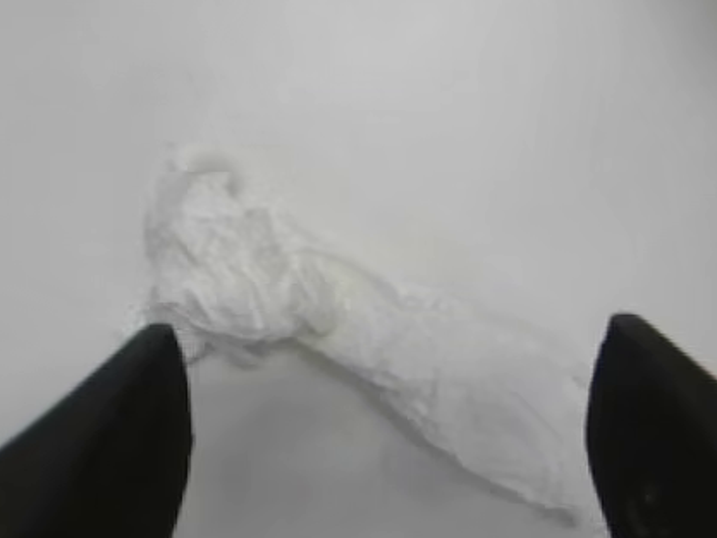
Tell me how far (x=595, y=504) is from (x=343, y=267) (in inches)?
3.02

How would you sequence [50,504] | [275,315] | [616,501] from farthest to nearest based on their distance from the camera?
[275,315] → [616,501] → [50,504]

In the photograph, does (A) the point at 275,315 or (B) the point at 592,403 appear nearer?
(B) the point at 592,403

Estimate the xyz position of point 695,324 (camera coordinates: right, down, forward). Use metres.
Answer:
(0.075, 0.012, 0.187)

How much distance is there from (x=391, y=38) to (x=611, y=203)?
62 millimetres

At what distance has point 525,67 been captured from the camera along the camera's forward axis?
0.185 metres

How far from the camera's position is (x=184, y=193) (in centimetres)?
18.7

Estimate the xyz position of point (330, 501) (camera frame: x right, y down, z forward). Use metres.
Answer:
(-0.006, 0.051, 0.191)

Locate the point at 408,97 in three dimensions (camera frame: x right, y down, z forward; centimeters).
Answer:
(1.1, -3.9, 18.7)

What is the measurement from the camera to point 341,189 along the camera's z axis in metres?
0.189

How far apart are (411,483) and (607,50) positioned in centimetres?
10.6

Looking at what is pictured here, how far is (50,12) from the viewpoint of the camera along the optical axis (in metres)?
0.188

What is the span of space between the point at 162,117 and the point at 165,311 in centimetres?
4.3

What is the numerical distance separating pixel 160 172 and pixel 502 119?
77mm

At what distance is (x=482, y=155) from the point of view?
18.6 centimetres

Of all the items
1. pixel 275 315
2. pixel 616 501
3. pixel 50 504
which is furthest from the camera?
pixel 275 315

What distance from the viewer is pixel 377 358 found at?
0.618ft

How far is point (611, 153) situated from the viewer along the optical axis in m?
0.185

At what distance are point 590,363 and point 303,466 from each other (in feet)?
0.222

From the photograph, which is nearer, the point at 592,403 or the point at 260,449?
the point at 592,403

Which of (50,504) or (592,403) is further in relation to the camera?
(592,403)

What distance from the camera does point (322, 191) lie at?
0.189m

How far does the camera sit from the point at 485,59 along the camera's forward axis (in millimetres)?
185
